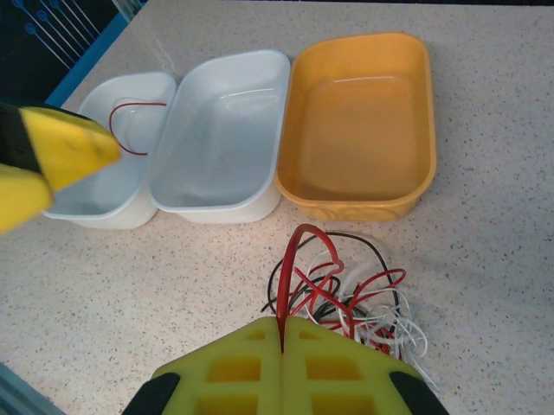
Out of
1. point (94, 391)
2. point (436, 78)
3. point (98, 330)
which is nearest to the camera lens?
point (94, 391)

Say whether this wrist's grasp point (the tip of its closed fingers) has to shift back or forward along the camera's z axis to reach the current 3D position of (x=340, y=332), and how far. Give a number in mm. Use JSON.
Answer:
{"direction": "forward", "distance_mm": 241}

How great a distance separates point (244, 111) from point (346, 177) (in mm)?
193

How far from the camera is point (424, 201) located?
37.5 centimetres

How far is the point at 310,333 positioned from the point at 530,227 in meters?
0.352

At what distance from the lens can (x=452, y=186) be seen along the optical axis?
1.227 feet

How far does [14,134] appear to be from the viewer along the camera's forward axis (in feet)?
0.695

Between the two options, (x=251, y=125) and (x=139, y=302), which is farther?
(x=251, y=125)

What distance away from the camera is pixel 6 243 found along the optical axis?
0.514m

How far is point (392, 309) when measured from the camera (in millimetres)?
331

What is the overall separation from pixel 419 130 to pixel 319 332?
36.5 centimetres

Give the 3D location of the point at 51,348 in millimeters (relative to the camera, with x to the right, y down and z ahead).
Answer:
(-277, 169, 410)

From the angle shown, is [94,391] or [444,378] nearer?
[444,378]

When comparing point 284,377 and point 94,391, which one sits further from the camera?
point 94,391

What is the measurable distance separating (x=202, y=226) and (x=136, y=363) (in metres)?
0.173

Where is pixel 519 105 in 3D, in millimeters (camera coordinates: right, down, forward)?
(287, -126, 398)

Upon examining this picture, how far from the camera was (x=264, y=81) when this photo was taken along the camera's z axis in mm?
495

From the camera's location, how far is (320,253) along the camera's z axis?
37.7cm

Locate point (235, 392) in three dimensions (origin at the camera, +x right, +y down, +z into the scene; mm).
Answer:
(-7, 31, 58)

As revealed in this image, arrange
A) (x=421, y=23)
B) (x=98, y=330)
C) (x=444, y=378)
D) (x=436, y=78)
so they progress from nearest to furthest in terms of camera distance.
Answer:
(x=444, y=378), (x=98, y=330), (x=436, y=78), (x=421, y=23)

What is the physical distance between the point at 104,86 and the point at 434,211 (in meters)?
0.509

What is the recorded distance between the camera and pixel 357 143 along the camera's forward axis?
0.427 metres

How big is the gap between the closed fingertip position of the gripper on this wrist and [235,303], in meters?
0.296

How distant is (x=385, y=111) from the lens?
438 millimetres

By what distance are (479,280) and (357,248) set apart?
0.119 meters

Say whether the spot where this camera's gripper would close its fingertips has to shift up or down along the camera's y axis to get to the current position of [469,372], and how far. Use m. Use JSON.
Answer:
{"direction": "down", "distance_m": 0.107}

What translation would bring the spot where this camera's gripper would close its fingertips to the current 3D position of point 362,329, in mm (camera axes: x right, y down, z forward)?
(81, 82, 238)
